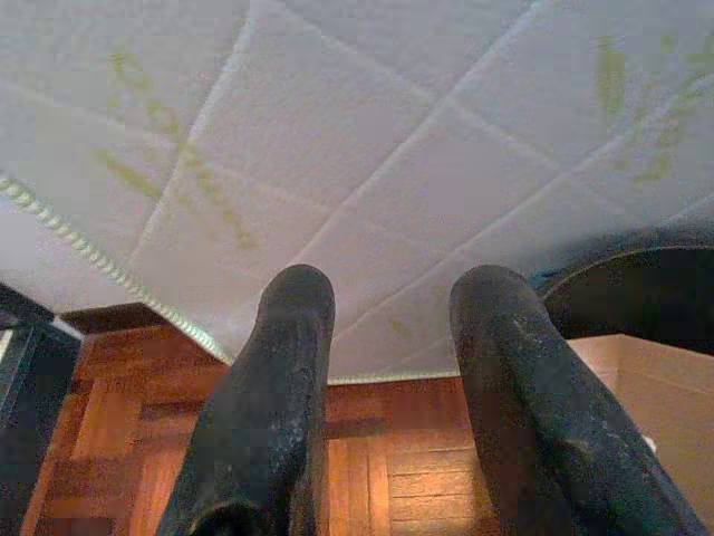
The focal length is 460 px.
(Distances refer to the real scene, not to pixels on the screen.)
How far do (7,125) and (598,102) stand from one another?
0.325 m

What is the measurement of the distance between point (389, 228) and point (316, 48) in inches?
5.72

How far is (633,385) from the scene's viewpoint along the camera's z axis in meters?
0.379

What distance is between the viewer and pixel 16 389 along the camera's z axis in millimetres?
667

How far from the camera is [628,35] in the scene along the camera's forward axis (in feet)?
0.705

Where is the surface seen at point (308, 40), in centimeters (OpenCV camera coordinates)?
(-2.4, -10.7, 21.2)

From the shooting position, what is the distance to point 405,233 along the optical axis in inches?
13.28

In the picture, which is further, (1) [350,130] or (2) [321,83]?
(1) [350,130]

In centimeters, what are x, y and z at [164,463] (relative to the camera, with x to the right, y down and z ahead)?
(-28.1, 28.2, 64.6)

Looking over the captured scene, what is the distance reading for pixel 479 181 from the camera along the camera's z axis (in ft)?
0.962

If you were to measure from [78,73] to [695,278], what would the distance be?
421 millimetres

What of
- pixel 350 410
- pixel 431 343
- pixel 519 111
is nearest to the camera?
pixel 519 111

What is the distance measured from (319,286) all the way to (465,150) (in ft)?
0.628

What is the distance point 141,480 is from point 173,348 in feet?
0.644

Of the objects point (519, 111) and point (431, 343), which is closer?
point (519, 111)

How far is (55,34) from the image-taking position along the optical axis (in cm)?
20.6

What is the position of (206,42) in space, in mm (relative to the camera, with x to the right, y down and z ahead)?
(-72, -106, 212)

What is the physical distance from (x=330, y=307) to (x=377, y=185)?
0.191 metres

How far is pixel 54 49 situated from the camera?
213mm

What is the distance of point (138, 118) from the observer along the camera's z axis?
0.807 ft

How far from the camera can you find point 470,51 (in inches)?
8.65

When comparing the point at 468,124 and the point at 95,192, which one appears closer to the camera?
the point at 468,124

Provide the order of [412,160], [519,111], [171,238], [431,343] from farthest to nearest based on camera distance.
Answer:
[431,343] > [171,238] > [412,160] > [519,111]
